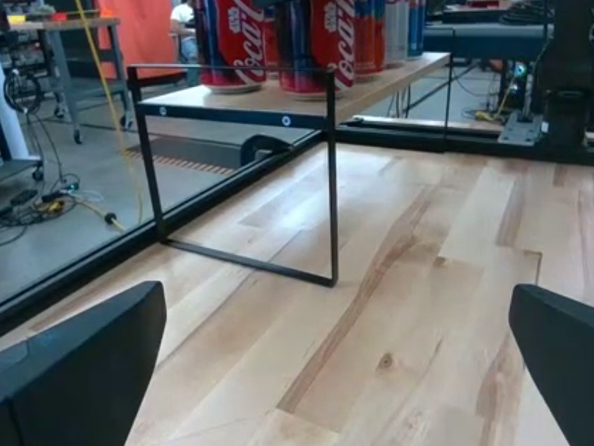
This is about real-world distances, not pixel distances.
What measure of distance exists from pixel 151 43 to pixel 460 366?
17.601 ft

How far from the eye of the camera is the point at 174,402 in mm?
297

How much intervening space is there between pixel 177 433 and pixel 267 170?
43.7 centimetres

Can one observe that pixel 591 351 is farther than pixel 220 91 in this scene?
No

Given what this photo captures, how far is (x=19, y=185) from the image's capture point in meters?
3.148

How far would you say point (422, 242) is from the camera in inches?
18.25

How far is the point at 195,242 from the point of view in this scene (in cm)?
49.2

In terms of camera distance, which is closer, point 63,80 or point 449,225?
point 449,225

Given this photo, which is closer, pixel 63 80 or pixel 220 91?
pixel 220 91

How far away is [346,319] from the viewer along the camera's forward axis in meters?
0.361

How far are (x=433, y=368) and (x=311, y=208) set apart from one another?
0.907 ft

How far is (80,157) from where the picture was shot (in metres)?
3.714

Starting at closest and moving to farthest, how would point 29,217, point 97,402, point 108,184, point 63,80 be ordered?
point 97,402 < point 29,217 < point 108,184 < point 63,80

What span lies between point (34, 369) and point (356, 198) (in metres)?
0.520

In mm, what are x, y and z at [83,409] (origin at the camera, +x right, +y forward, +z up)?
(-34, 72, -29)

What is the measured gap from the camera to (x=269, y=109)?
1.201 feet

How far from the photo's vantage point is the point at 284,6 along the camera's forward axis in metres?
0.381

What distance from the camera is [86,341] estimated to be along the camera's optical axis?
7.4cm

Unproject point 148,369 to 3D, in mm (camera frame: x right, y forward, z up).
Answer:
(-31, 96, -31)

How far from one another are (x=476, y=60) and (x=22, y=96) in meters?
3.431

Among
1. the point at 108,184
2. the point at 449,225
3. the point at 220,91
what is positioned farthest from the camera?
the point at 108,184

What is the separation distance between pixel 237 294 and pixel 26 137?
3.856 metres

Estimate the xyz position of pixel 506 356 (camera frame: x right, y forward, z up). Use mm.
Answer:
(143, 313, -92)
